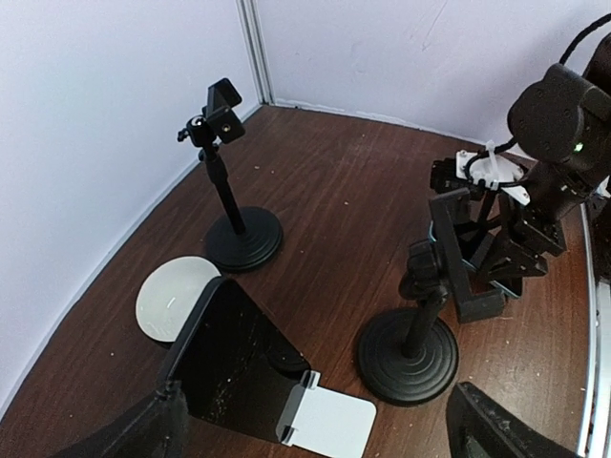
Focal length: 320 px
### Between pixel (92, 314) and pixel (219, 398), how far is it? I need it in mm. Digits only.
378

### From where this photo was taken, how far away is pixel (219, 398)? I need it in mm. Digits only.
151

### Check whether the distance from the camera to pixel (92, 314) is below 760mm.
yep

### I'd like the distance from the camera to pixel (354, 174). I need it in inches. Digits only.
20.5

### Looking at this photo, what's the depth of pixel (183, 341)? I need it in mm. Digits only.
132

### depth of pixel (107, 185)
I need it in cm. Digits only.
45.7

